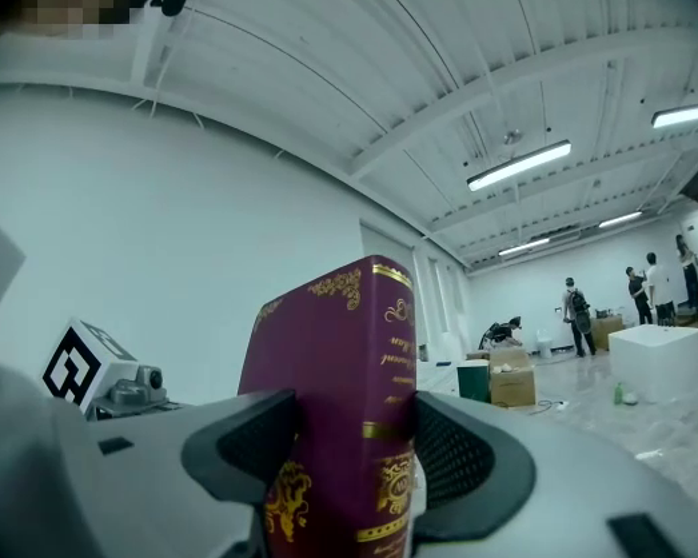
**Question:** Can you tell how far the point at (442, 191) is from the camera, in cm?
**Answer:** 245.3 centimetres

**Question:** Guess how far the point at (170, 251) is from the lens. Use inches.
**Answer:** 34.7 inches

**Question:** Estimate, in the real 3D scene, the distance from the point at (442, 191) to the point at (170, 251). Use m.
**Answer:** 2.889 metres

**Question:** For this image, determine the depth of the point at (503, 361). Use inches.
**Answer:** 85.9 inches

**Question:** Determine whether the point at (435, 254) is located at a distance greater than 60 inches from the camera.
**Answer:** yes

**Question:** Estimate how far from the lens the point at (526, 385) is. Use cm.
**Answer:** 174.0 centimetres

